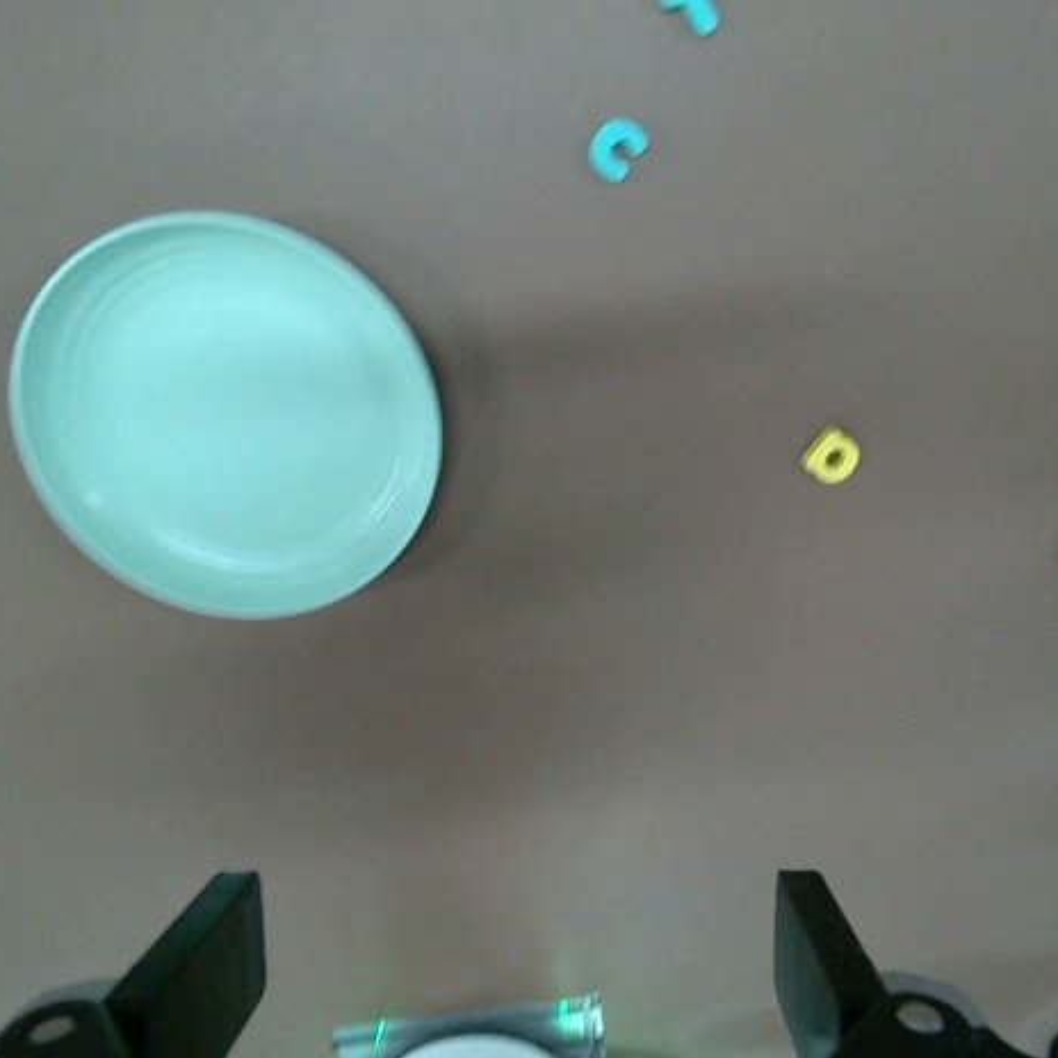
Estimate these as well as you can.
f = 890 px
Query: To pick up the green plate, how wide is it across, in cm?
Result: 19.7 centimeters
